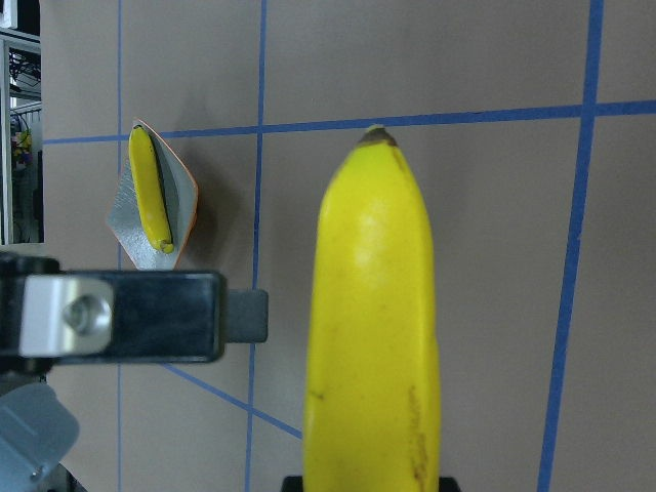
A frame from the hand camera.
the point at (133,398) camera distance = 911 millimetres
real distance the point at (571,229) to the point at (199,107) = 556 millimetres
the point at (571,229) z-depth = 396 millimetres
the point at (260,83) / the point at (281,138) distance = 87 millimetres
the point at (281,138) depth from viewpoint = 614 millimetres
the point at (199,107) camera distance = 725 millimetres
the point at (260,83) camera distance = 635 millimetres
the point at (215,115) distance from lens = 700 millimetres
